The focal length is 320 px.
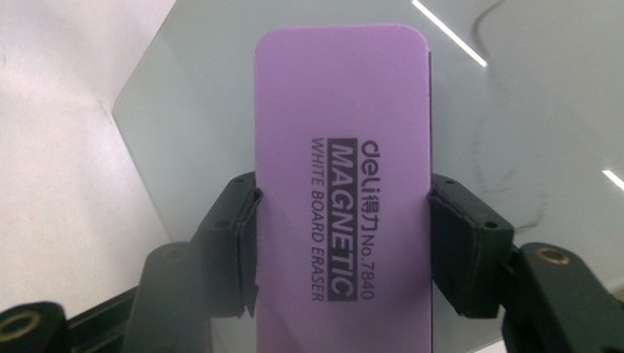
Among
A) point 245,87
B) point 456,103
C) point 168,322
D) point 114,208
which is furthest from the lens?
point 114,208

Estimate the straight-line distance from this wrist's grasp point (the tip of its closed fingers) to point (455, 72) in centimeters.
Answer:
6.6

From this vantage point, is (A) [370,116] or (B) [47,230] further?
(B) [47,230]

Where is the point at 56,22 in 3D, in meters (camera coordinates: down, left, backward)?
(-0.115, 0.189, -0.236)

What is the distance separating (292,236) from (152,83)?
15.2 cm

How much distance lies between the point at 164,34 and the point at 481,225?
0.189 m

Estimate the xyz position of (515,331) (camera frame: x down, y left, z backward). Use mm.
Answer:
(32, -42, -65)

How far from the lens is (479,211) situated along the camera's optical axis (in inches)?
2.93

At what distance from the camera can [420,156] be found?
84mm

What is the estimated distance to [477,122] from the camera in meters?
0.116

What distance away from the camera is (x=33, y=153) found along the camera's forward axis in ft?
0.577

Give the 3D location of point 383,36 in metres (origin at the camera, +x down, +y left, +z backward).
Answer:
(-0.038, -0.019, -0.085)

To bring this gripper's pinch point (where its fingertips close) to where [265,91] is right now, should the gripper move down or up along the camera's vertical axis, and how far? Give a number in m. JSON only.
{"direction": "up", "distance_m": 0.032}

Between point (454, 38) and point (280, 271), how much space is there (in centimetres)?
10.4

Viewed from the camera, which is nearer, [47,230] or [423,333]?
[423,333]

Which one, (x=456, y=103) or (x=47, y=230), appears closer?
(x=456, y=103)

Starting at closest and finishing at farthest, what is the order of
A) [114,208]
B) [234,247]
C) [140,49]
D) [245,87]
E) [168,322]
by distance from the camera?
1. [168,322]
2. [234,247]
3. [245,87]
4. [114,208]
5. [140,49]

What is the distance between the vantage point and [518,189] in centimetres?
11.2

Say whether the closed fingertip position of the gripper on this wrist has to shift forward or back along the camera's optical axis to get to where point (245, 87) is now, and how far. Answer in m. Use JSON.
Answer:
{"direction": "forward", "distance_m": 0.039}

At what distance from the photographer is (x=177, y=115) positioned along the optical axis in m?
0.177

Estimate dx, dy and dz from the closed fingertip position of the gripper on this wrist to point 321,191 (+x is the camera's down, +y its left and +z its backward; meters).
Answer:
(-0.004, 0.006, 0.026)

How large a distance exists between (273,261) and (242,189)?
0.022 m

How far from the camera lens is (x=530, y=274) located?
2.37 inches

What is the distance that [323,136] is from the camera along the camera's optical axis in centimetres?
8.7

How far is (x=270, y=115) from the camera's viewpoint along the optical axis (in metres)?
0.088

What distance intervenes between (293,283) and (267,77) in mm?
57

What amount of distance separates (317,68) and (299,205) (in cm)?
3.8
